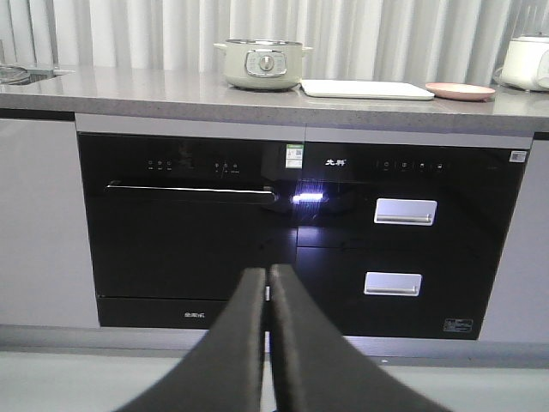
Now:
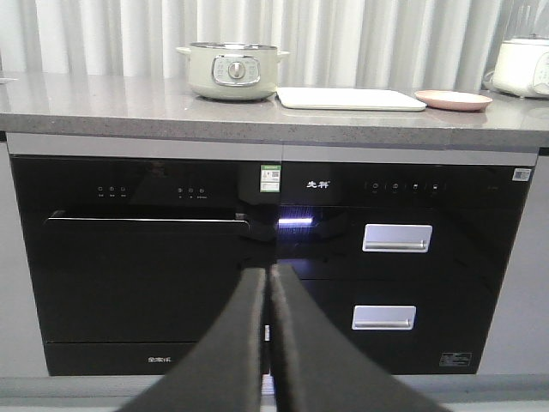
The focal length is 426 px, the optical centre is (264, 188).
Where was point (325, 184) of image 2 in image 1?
[342, 162]
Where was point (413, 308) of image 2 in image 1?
[419, 276]
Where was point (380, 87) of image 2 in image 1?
[395, 80]
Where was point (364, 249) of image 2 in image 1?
[376, 221]
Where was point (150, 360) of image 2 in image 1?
[186, 315]
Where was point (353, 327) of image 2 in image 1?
[365, 292]
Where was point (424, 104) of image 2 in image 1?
[432, 94]
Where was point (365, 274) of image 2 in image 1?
[376, 244]
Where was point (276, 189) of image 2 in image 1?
[299, 165]
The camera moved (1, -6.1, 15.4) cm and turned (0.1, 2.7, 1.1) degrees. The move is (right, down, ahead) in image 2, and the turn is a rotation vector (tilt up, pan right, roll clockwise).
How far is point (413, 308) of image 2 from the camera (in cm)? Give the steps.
Match in image 1: (419, 276)
Lens distortion: small
Corrected for the turn = (419, 276) rotated by (-0.1, -2.7, -1.1) degrees = (398, 273)
Shift in y = 273 - 308 = -35 px
Pixels from centre = 273 - 188 = 85 px
Depth = (focal length · move down - pixels from centre · move ahead) / shift = (426 · (-6.1) - 85 · 15.4) / (-35) = (-2598.6 - 1309) / (-35) = -3907.6 / (-35) = 111.6 cm
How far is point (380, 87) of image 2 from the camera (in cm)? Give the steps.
Match in image 1: (395, 80)
Lens distortion: small
Corrected for the turn = (395, 80) rotated by (-0.1, -2.7, -1.1) degrees = (371, 80)
Shift in x = 371 - 380 = -9 px, too small to triangulate
Depth ≈ 152.2 cm
